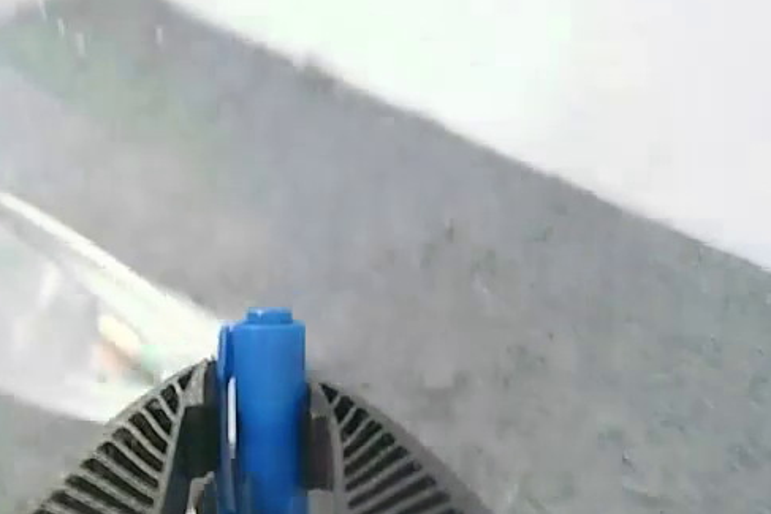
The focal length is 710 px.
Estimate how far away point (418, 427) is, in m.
0.336
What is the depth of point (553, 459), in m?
0.327
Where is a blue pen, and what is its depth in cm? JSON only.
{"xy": [258, 369], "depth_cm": 12.1}
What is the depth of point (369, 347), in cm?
36.7
